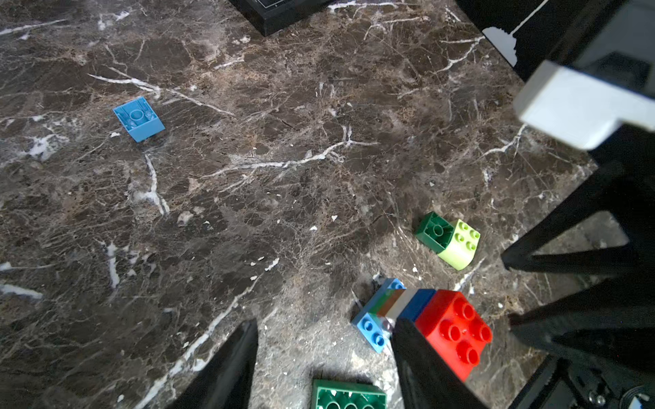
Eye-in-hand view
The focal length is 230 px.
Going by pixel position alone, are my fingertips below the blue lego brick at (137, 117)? Yes
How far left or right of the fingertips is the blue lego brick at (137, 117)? Left by 0.199 metres
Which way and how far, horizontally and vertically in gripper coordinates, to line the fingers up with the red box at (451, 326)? Right by 0.081 metres; down by 0.044 metres
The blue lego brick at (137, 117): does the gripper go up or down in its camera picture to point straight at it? Up
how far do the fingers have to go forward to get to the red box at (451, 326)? 0.032 metres
